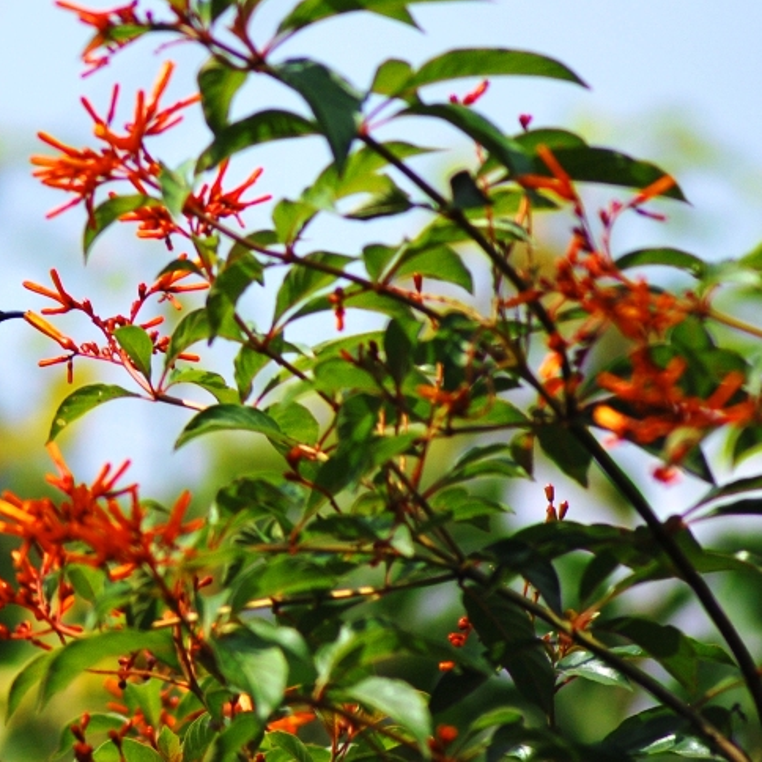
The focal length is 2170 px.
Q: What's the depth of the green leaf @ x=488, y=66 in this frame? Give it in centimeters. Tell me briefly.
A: Close to 89 cm.
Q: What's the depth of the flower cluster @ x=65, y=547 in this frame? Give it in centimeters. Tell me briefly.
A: Close to 96 cm.
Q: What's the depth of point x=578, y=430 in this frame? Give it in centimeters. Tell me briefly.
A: Close to 88 cm.
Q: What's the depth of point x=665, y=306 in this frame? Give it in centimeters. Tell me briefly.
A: Close to 85 cm.
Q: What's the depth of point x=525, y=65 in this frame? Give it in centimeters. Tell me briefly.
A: Close to 89 cm.
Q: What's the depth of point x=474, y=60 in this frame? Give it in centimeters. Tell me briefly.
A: Close to 89 cm.
